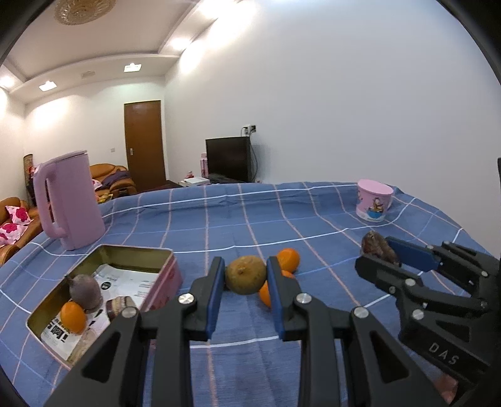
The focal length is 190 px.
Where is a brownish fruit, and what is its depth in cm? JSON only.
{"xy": [246, 273], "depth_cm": 10.8}
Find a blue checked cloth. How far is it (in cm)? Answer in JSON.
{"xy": [244, 366], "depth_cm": 13.1}
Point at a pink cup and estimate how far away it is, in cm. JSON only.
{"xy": [374, 195], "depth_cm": 37.2}
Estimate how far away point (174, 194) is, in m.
0.459
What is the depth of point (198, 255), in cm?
30.6
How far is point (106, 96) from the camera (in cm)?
266.7
